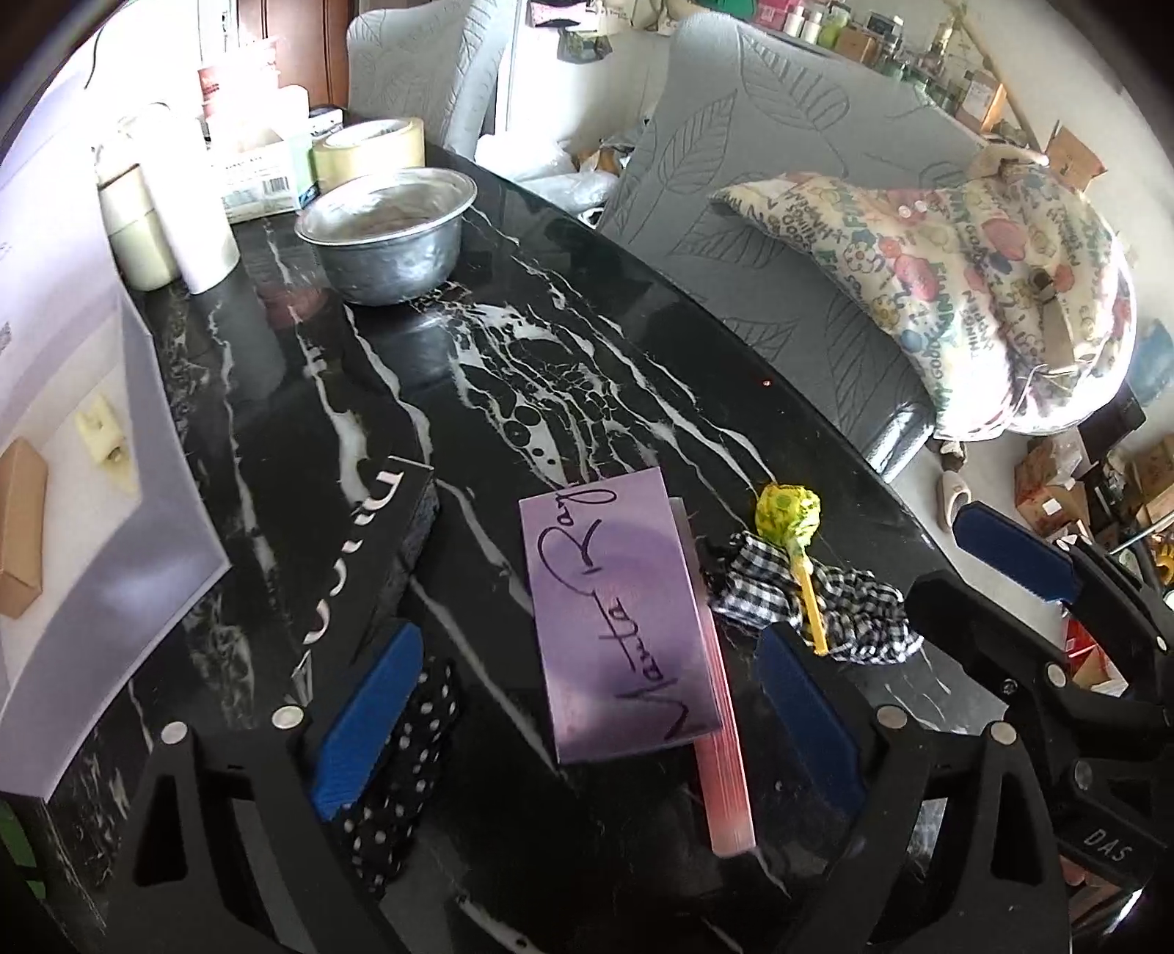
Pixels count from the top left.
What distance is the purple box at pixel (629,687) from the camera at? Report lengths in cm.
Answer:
approx. 12.4 cm
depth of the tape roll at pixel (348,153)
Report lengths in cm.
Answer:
approx. 24.7 cm
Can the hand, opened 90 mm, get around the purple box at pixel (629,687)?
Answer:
yep
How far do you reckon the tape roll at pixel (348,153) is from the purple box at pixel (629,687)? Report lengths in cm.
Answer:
approx. 41.0 cm
